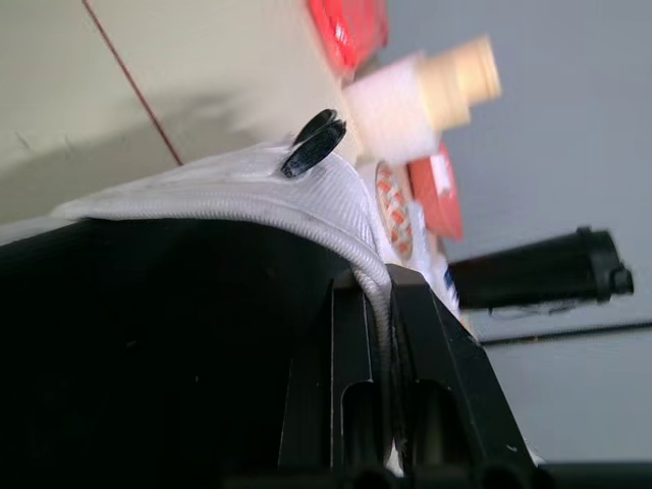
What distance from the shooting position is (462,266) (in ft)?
1.506

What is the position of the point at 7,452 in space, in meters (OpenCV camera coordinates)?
(-0.064, 0.041, 0.077)

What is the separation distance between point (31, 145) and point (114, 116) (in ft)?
0.105

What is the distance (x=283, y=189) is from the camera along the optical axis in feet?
0.300

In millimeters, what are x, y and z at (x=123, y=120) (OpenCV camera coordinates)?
(-68, -42, 129)

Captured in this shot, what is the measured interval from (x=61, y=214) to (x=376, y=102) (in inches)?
10.45

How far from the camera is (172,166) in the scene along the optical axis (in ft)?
0.476

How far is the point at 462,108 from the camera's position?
32.2 cm

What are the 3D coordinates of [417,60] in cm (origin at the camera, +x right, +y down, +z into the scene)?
(7.2, -15.3, 32.4)

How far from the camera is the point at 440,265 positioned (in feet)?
1.349

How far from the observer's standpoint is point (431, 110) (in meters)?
0.319

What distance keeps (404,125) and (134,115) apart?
9.09 inches

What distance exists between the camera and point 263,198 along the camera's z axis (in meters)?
0.082

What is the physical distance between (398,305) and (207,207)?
0.042m

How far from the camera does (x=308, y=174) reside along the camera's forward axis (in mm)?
105

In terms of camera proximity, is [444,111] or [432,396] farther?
[444,111]

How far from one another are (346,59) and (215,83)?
0.177 m

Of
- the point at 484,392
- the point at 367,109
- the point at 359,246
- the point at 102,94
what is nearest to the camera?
the point at 484,392

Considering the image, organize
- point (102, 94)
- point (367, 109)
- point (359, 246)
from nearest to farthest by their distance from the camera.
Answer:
point (359, 246)
point (102, 94)
point (367, 109)

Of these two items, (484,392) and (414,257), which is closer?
(484,392)

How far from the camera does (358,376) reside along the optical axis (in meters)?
0.064

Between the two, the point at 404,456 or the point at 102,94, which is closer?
the point at 404,456
